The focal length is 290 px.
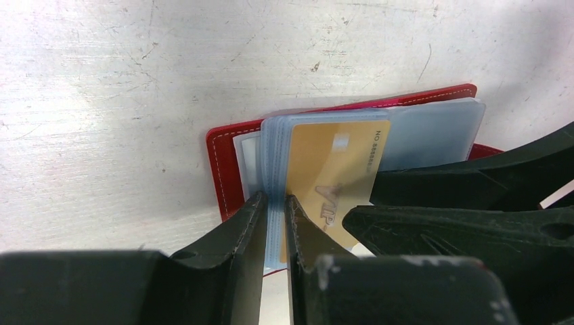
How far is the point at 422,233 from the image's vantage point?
0.420 feet

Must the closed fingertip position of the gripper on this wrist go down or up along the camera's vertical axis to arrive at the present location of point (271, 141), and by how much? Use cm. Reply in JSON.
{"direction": "up", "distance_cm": 2.8}

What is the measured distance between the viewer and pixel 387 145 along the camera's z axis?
0.163 m

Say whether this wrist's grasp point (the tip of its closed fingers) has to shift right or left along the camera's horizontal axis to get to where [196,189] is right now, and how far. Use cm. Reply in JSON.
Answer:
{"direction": "left", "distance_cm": 3.9}

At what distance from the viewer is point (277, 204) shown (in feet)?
0.511

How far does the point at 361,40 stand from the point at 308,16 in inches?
1.15

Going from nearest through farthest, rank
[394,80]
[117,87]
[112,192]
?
[117,87] → [112,192] → [394,80]

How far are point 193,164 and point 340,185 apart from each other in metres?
0.078

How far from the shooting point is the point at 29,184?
0.378 feet

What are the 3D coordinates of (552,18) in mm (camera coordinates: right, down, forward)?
(157, -87, 171)

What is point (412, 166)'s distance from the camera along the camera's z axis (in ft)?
0.582

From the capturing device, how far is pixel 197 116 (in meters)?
0.126

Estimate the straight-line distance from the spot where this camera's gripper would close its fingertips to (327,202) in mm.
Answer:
33

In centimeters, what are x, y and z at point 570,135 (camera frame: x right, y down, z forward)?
(13.5, -1.4, 13.7)

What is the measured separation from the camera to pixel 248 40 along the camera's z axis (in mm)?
117

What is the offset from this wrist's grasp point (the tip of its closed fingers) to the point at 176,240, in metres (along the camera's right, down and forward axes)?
(-0.053, 0.023, 0.006)

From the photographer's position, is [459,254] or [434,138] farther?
[434,138]

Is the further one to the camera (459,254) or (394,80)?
(394,80)

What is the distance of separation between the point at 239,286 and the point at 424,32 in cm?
14.6

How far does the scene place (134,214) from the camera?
13.9 cm

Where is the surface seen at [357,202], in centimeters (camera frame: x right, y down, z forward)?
(4.2, 2.1, 17.3)

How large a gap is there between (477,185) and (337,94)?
0.088 m

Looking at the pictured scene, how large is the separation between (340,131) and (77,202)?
124mm

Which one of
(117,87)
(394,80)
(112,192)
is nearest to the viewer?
(117,87)

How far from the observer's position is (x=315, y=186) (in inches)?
6.18

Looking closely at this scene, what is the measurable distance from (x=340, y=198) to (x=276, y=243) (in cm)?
4.5
